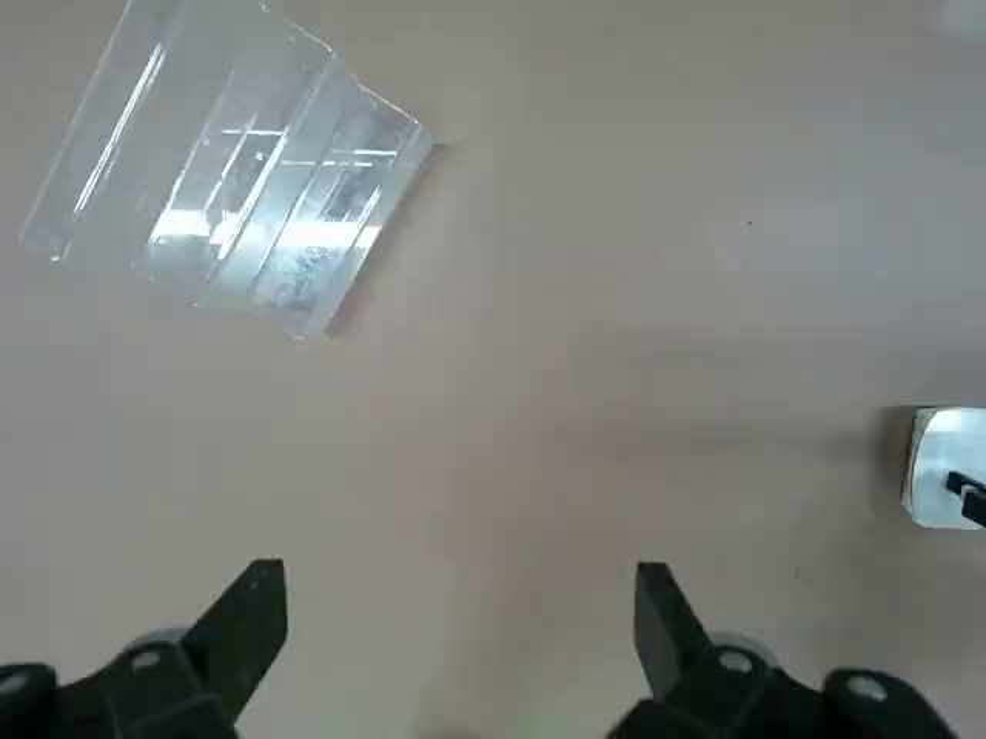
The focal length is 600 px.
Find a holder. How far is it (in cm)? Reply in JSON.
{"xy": [231, 185], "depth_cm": 59.7}
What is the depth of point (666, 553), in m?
0.67
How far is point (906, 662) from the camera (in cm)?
68.4
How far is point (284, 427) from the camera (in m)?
0.66
